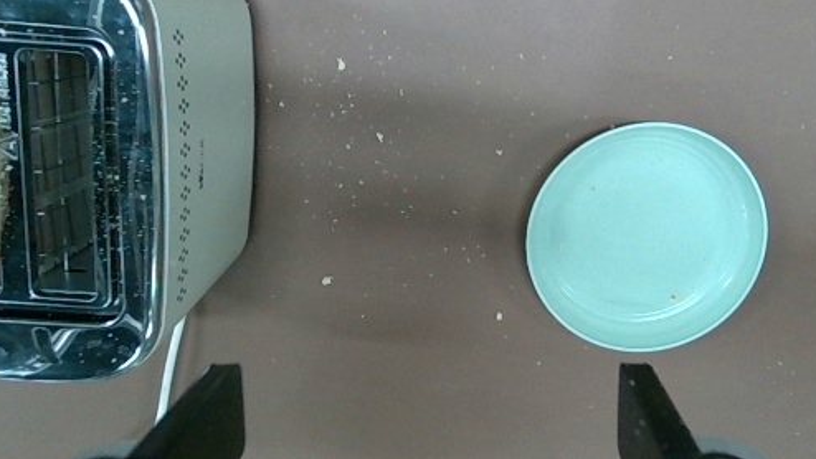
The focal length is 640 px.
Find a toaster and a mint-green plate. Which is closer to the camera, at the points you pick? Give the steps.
Toaster: at (106, 55), depth: about 32.5 cm
Mint-green plate: at (649, 223), depth: about 53.7 cm
Comparison: 32.5 < 53.7
Closer to the camera: toaster
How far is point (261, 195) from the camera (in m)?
0.531
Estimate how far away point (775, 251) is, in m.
0.552
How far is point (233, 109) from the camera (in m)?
0.454
